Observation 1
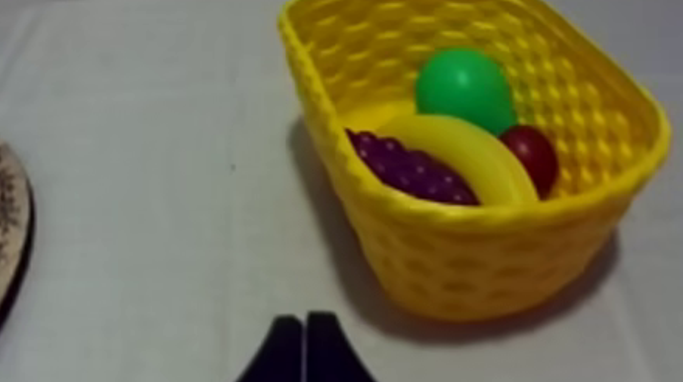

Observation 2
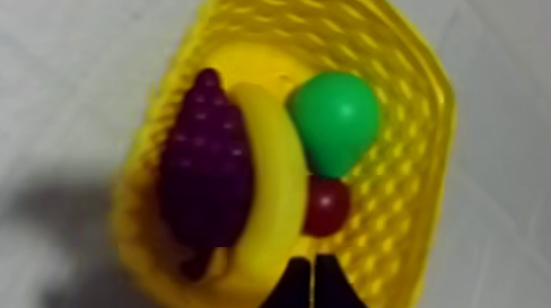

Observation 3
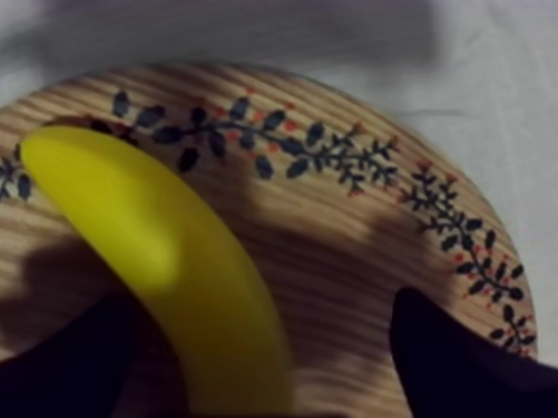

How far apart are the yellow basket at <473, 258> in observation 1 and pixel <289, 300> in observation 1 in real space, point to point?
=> 112 millimetres
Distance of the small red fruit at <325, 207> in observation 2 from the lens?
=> 291 millimetres
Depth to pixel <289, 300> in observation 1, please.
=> 321 millimetres
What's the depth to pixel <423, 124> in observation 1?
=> 364 millimetres
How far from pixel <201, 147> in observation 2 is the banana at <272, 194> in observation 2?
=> 53 millimetres
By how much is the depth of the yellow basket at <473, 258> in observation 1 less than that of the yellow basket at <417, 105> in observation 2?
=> 42 millimetres
